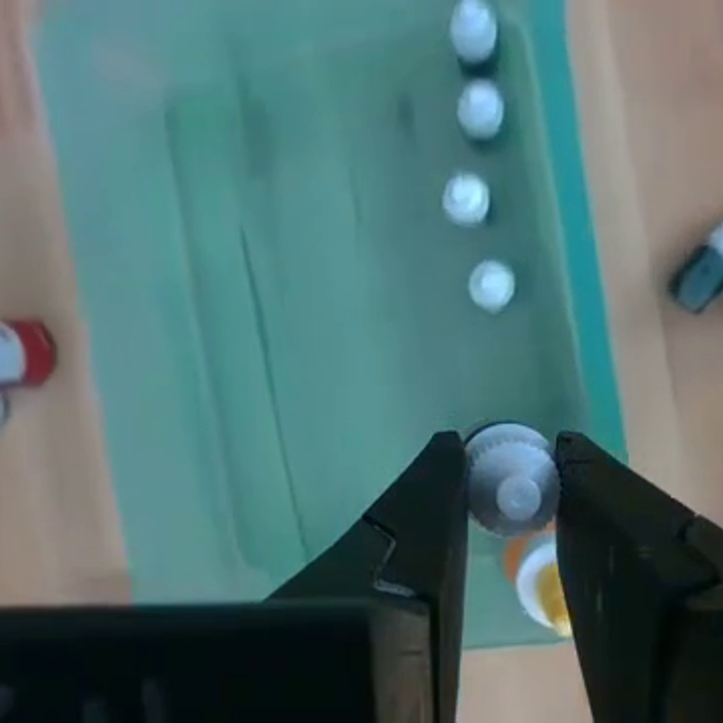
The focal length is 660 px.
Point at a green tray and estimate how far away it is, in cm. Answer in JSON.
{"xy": [264, 147], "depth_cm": 29.3}
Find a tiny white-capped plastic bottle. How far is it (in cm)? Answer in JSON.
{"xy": [513, 478], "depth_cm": 9.5}
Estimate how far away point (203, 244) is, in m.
0.299
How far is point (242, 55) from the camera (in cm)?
29.2
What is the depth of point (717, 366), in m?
0.276
